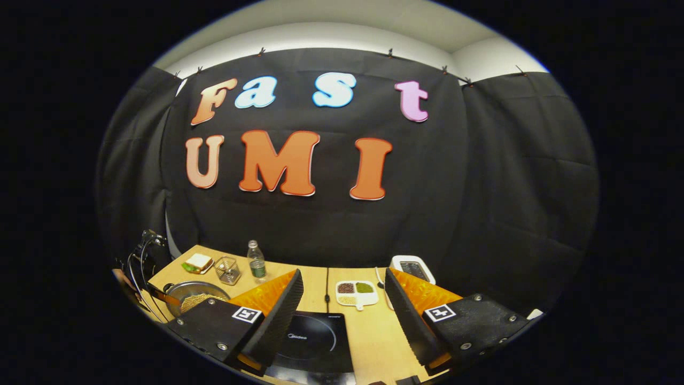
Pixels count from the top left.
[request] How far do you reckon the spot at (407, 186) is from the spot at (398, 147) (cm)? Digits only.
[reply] 22.4
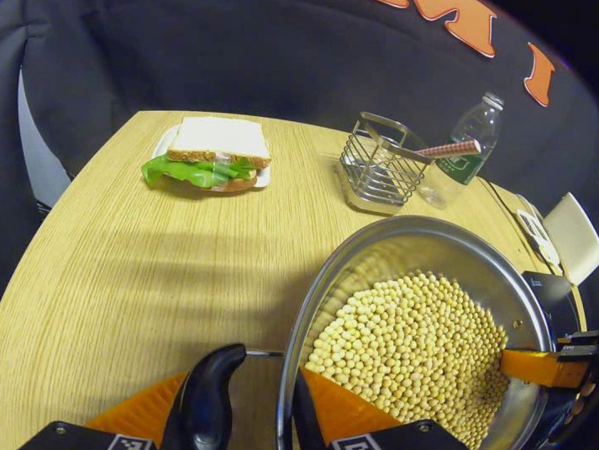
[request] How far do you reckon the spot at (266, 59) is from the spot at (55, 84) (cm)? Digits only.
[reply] 40.1
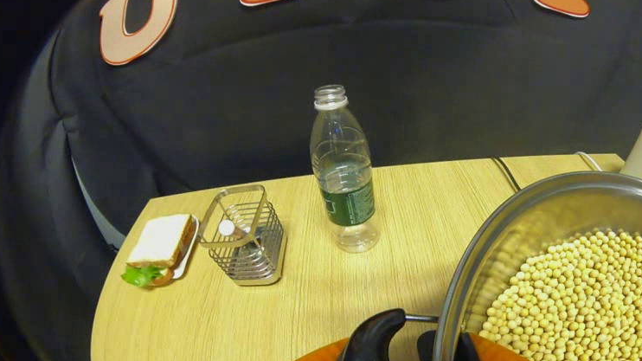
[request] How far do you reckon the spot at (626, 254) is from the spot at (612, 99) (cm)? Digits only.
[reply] 57.6
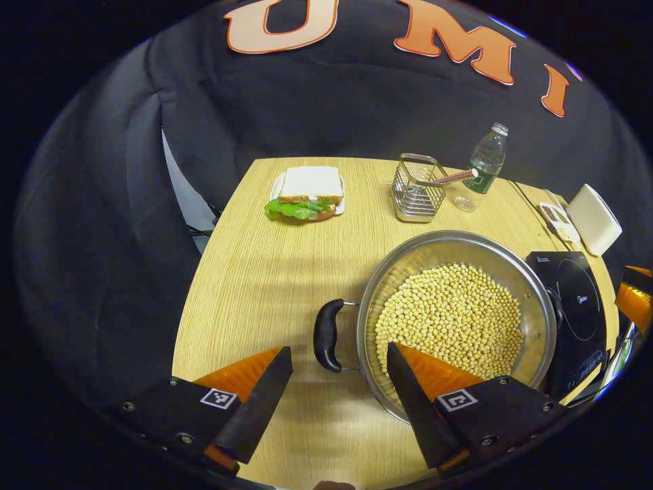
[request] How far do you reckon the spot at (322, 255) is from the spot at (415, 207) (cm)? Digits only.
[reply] 16.6
